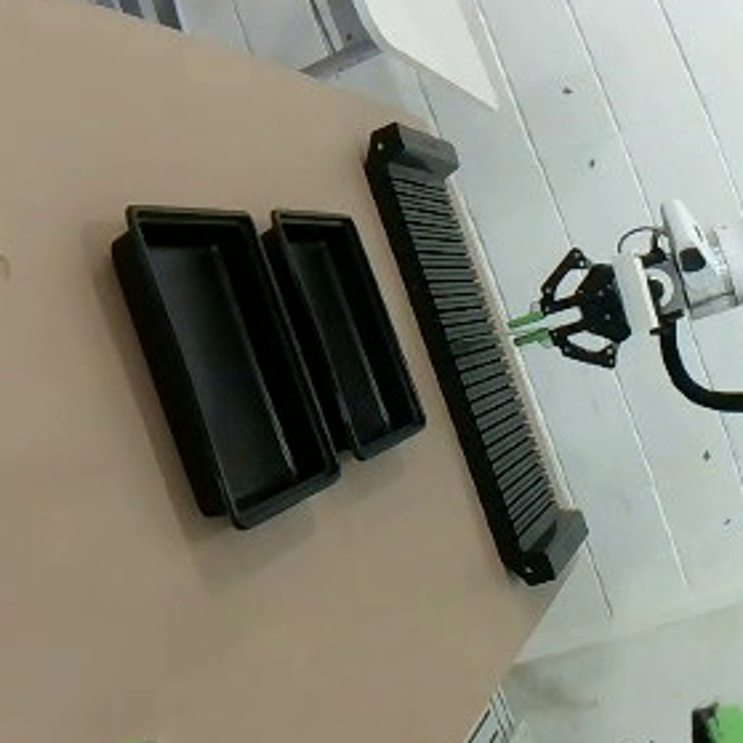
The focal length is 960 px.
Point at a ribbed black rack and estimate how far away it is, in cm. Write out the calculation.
Pixel: (536, 533)
Edges: (396, 126), (555, 575)
Size in pixels = √((555 − 396)² + (575 − 126)²) = 476 px
Physical size ≈ 47.1 cm
Distance = focal length × physical size ÷ size in pixels = 960 × 47.1 ÷ 476 = 95.0 cm
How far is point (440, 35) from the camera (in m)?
1.365
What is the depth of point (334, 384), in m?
0.669
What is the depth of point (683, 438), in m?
2.072
